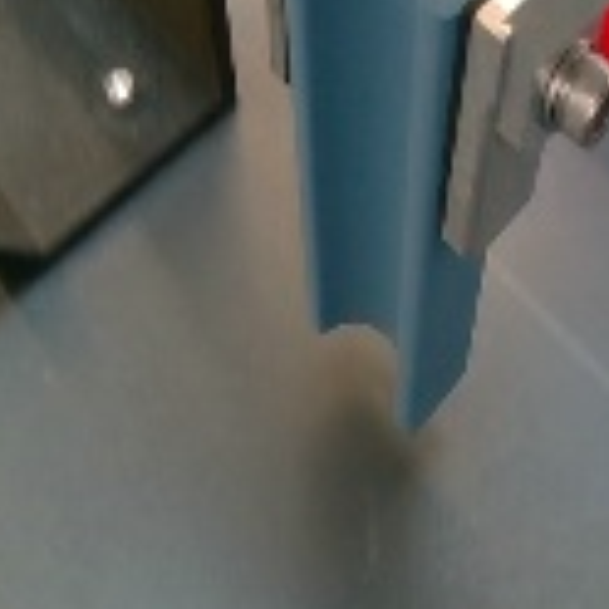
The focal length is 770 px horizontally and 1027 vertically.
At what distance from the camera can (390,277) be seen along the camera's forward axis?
0.587 feet

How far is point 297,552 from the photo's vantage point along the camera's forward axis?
0.202 metres

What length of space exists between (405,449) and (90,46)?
155mm

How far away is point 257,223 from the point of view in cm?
24.7

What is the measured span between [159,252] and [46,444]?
5.5cm

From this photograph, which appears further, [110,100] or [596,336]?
[110,100]

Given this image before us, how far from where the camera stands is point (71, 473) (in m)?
0.214

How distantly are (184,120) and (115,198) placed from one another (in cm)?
3.0

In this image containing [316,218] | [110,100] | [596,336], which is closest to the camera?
[316,218]

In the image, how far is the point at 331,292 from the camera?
187 millimetres

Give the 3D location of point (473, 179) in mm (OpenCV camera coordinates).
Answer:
(26, -15, 118)

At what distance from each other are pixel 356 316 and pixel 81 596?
0.088m

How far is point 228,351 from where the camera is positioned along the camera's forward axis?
8.99 inches

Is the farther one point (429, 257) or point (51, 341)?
point (51, 341)

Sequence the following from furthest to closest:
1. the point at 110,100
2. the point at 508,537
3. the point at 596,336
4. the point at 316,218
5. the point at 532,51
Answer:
1. the point at 110,100
2. the point at 596,336
3. the point at 508,537
4. the point at 316,218
5. the point at 532,51

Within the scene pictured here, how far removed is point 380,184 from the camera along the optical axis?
161mm

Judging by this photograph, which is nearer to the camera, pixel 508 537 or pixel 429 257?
pixel 429 257

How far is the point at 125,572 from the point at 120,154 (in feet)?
0.337

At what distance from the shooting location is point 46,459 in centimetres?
21.7

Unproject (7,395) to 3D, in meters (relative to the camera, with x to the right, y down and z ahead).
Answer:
(-0.085, 0.019, 0.225)

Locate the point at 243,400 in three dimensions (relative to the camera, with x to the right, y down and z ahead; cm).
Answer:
(-1.7, 2.0, 22.2)

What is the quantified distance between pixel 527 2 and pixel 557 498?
0.431ft

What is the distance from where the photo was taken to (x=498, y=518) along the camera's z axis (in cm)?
20.4
